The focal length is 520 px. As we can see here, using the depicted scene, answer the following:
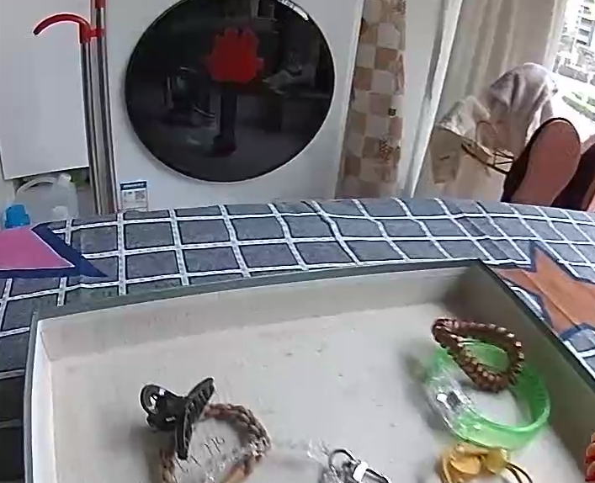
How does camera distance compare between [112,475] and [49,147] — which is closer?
[112,475]

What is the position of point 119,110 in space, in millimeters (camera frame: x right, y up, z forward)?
(-392, 317, 1122)

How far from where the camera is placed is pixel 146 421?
216 mm

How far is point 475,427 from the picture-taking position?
241 millimetres

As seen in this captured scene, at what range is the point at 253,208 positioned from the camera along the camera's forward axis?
445 millimetres

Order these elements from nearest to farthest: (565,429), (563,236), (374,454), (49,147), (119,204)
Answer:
(374,454), (565,429), (563,236), (49,147), (119,204)

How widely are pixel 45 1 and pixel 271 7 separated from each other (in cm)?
49.4

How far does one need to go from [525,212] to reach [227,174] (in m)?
0.88

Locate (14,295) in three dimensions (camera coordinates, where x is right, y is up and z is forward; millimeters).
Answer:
(-194, -28, 321)

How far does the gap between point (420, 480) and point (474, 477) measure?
2.9cm

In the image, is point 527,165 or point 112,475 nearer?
point 112,475

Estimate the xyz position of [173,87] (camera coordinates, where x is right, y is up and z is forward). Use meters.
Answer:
(-0.271, 0.363, 1.136)

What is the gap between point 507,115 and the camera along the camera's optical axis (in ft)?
3.24

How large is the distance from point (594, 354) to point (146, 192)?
3.632 ft

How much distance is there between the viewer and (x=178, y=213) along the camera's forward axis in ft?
1.38

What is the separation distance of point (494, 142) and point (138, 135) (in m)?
0.78

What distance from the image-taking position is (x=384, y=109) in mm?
1404

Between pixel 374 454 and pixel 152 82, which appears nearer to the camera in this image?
pixel 374 454

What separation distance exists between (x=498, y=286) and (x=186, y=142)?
1.00 m

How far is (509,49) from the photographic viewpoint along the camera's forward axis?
1.10 metres

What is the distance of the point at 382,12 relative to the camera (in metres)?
1.27

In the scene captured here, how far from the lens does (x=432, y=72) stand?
58.71 inches

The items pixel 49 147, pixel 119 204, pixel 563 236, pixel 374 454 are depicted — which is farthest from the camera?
pixel 119 204
